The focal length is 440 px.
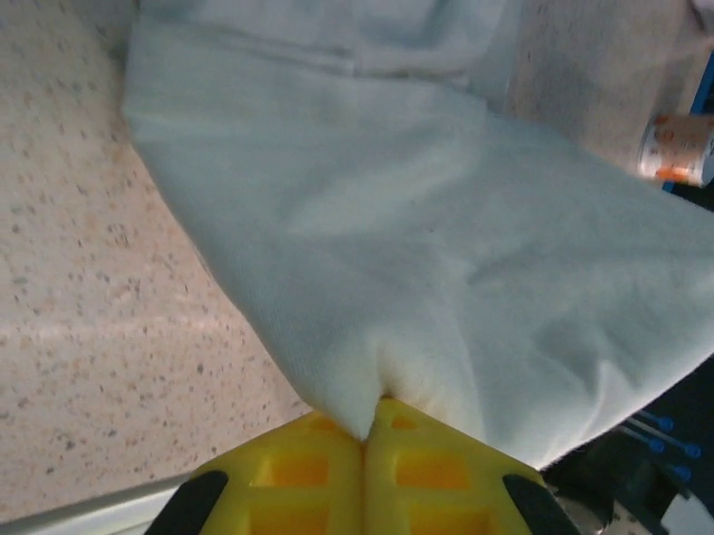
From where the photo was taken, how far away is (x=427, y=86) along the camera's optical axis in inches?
9.33

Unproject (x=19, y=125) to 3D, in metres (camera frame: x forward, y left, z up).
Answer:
(0.149, 0.117, 0.049)

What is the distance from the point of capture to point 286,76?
0.625 feet

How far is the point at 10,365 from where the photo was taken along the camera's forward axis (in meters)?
0.168

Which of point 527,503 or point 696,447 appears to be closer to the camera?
point 527,503

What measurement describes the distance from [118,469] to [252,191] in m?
0.155

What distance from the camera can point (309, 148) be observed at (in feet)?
0.636

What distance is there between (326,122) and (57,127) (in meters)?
0.107

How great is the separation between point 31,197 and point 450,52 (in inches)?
8.48

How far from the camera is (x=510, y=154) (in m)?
0.257

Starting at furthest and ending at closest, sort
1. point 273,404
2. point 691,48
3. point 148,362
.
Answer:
1. point 691,48
2. point 273,404
3. point 148,362

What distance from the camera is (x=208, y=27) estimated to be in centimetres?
16.9

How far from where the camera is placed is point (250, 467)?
6.4cm

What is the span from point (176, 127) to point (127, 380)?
0.118 metres

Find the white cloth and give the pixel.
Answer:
(424, 245)

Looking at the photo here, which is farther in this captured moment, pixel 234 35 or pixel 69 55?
pixel 234 35

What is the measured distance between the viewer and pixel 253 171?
172 millimetres

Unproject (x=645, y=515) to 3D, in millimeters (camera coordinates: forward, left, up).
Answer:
(344, -231, -199)
